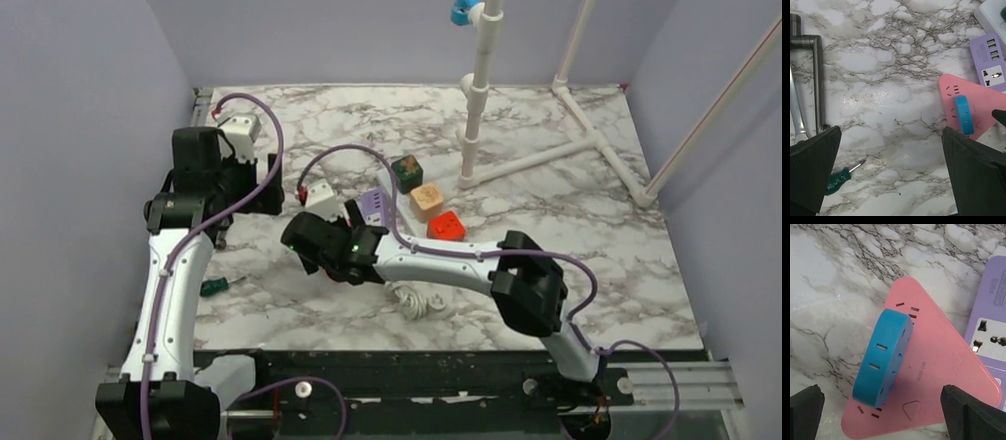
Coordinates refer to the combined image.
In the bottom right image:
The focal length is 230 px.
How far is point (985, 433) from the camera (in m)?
0.084
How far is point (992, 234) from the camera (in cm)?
24.2
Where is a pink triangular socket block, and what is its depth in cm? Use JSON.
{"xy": [936, 378], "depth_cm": 18.3}
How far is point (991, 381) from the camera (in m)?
0.172
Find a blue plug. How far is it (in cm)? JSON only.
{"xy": [882, 356], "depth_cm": 13.7}
